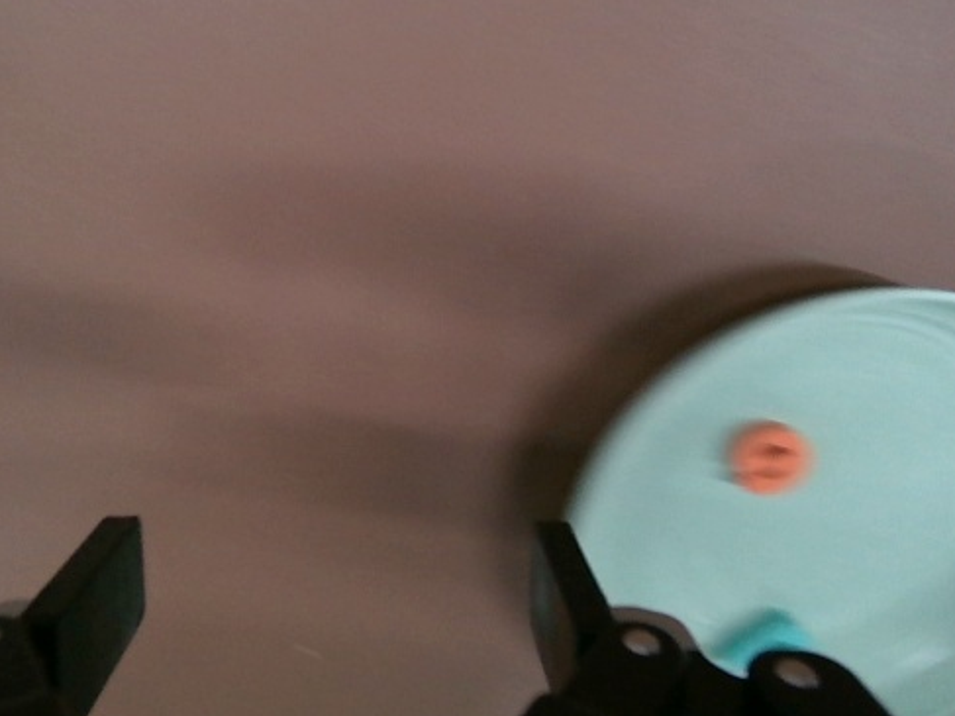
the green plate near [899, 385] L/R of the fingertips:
Right.
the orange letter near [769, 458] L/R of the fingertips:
Right.
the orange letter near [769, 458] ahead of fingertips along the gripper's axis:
9.9cm.
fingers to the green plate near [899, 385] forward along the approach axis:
9.9cm.
